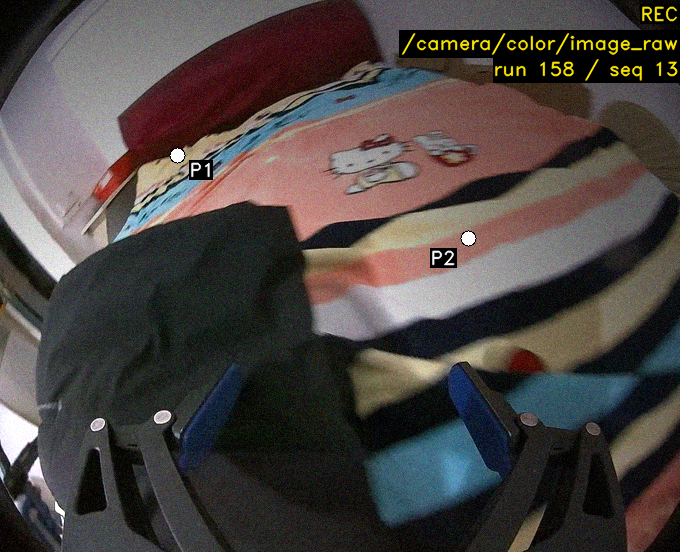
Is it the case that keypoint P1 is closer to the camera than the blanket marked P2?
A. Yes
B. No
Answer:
B
